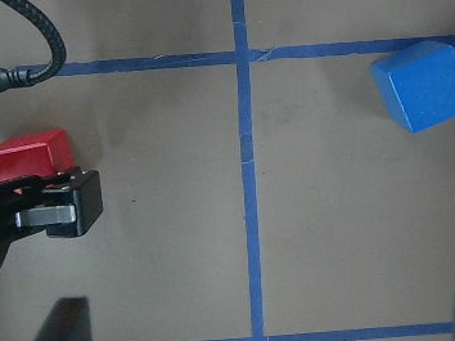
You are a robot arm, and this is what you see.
Query: Compared to the red block @ column 43, row 155, does the blue block @ column 422, row 84 lie to the left or the right in this wrist-camera image?
(1) left (2) right
Result: 2
Query: Can you tell me whether the gripper should move up or down in the image to get away from the blue block @ column 422, row 84?
(1) down (2) up
Result: 1
Query: On the screen, to get to the blue block @ column 422, row 84, which vertical direction does the red block @ column 43, row 155 need to take?
(1) up (2) down
Result: 1
